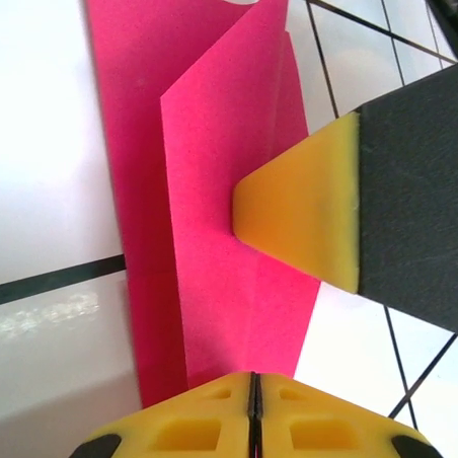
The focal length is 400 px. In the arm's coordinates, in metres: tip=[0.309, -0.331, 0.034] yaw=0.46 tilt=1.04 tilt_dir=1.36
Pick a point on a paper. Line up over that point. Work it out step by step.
Paper: at (149, 43)
Where the gripper would land: (202, 387)
Offset right in the image ≈ -0.024 m
Offset up in the image ≈ 0.095 m
Image right, in the arm's axes = (cos(yaw), sin(yaw)) = (cos(0.46), sin(0.46)) = (0.896, 0.444)
Image up, in the arm's axes = (-sin(yaw), cos(yaw)) = (-0.444, 0.896)
Move = offset right × image right + offset up × image up = -0.024 × (0.896, 0.444) + 0.095 × (-0.444, 0.896) = (-0.064, 0.074) m
Target = tip + move = (0.309, -0.331) + (-0.064, 0.074) = (0.245, -0.257) m
Distance to move = √((-0.064)² + 0.074²) = 0.098 m
Lined up to begin with (within 0.02 m)? 0.098 ≥ 0.02, so no
